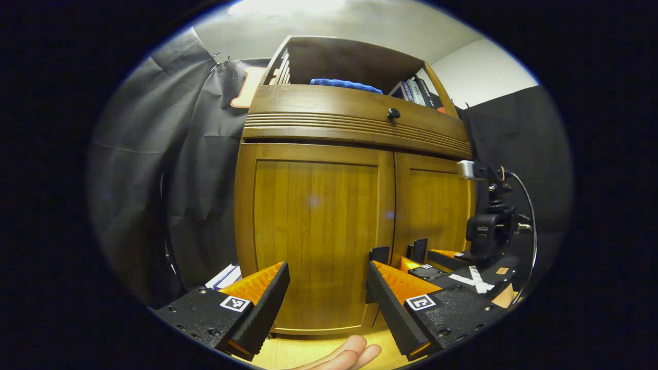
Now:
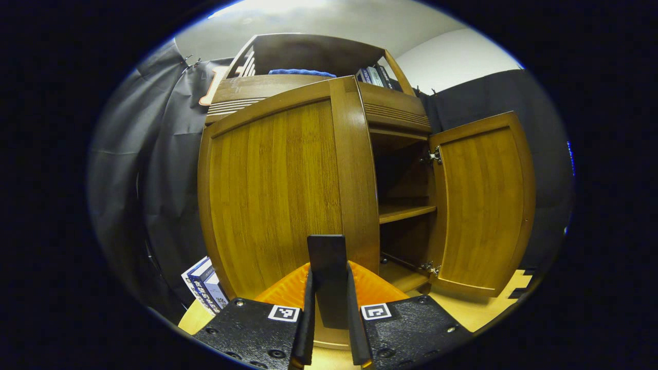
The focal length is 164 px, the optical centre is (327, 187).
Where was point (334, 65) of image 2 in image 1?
[375, 73]
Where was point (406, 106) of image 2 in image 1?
[450, 129]
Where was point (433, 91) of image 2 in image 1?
[466, 105]
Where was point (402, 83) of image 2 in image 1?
[443, 100]
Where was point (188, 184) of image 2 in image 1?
[217, 187]
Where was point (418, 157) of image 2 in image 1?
hidden
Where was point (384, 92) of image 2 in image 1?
[430, 113]
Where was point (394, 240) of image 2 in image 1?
hidden
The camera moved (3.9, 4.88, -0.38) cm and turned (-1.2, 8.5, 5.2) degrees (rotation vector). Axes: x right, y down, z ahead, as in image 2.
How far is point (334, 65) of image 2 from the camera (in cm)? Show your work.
Same point in image 1: (375, 73)
Lens distortion: too large to triangulate
Estimated depth ≈ 55.9 cm
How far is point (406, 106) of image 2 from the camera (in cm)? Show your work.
Same point in image 1: (450, 129)
Lens distortion: too large to triangulate
Estimated depth ≈ 37.6 cm
